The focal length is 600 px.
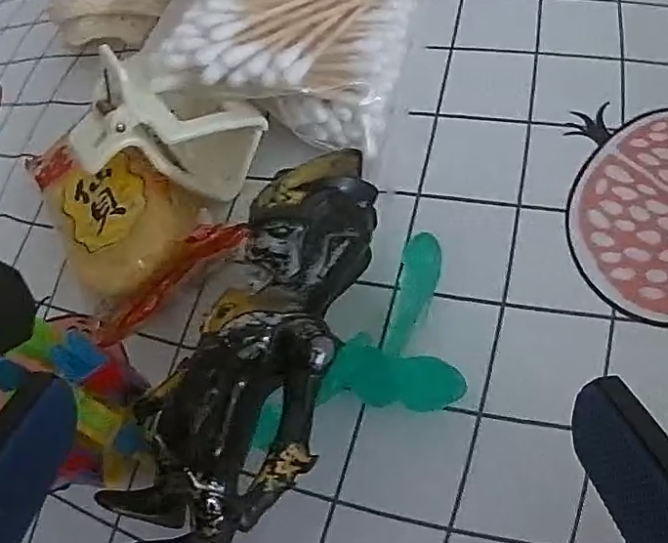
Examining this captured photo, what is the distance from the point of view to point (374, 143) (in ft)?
0.551

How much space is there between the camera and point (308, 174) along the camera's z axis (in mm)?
135

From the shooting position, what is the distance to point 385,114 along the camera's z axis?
16.9cm

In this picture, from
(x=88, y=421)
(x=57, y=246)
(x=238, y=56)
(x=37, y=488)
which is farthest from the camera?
(x=57, y=246)

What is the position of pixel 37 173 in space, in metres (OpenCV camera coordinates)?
(-0.104, -0.032, 0.190)

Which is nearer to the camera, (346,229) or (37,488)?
(37,488)

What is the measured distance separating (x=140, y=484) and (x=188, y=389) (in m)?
0.039

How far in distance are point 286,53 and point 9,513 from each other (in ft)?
0.442

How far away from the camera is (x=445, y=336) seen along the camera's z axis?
0.152 metres

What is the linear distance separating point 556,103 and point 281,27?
0.284ft

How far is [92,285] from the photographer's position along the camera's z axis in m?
0.164

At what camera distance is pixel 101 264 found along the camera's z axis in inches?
6.40

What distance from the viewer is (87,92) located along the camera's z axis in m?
0.238

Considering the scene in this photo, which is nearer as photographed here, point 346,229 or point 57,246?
point 346,229

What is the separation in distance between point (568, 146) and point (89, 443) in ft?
0.501

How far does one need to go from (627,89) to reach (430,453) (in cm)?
12.3

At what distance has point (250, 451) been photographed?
13.2 cm

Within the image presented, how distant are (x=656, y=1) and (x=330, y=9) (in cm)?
11.7

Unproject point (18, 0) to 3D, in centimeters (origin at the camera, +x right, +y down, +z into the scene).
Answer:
(-19.6, -16.2, 30.6)

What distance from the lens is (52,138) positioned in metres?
0.232

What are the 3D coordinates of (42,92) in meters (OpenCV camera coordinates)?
(-0.137, -0.081, 0.249)

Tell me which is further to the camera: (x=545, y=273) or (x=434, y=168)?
(x=434, y=168)

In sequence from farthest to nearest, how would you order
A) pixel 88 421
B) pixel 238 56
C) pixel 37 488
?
pixel 238 56 → pixel 88 421 → pixel 37 488
